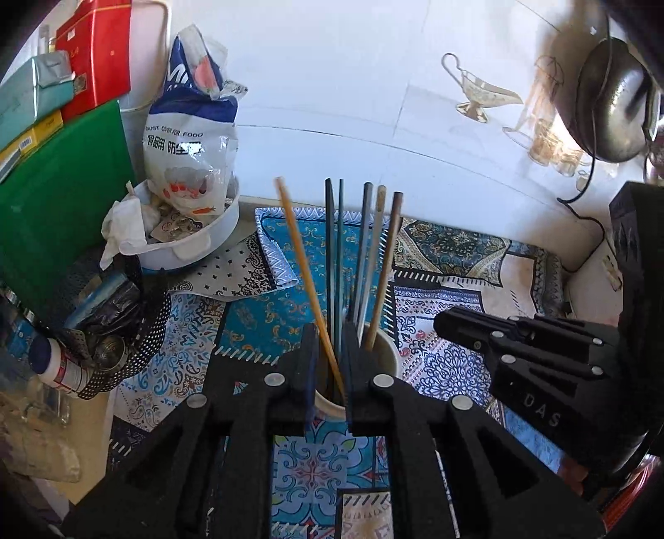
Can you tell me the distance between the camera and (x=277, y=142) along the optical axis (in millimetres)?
327

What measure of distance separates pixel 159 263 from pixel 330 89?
29.9cm

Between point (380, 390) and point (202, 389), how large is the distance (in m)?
0.253

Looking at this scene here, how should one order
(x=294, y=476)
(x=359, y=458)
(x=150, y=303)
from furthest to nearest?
(x=150, y=303), (x=359, y=458), (x=294, y=476)

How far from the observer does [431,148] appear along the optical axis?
31.2cm

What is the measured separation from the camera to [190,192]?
0.251m

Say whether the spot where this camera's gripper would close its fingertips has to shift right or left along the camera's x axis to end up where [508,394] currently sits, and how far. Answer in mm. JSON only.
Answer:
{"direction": "right", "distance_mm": 73}

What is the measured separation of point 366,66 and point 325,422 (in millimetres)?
417

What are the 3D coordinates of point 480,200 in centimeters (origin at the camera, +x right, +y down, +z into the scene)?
(24.5, -11.0, 36.2)

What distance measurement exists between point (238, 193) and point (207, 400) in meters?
0.291

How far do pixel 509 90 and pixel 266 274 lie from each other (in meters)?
0.439

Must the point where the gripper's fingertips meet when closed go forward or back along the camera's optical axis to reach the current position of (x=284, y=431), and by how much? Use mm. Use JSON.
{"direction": "back", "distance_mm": 64}

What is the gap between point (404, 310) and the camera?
1.165 feet

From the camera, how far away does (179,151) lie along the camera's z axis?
21.6 cm

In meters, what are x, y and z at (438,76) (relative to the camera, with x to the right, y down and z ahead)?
(0.133, -0.238, 0.232)

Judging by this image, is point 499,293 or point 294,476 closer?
point 294,476

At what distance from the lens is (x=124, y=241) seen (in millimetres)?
216

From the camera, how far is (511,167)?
305 millimetres

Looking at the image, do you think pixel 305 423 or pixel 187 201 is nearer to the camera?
pixel 305 423

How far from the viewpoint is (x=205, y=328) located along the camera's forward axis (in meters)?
0.290

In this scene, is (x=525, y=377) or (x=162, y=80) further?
(x=162, y=80)

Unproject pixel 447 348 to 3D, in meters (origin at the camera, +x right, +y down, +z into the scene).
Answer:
(0.163, 0.116, 0.323)

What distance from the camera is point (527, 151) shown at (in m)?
0.277

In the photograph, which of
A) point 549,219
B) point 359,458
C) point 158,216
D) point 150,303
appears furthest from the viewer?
point 549,219

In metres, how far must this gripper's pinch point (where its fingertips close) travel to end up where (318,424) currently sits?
0.177

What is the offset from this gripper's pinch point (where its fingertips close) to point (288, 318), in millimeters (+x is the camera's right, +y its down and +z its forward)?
(-57, 31, 190)

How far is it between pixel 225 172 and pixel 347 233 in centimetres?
22.9
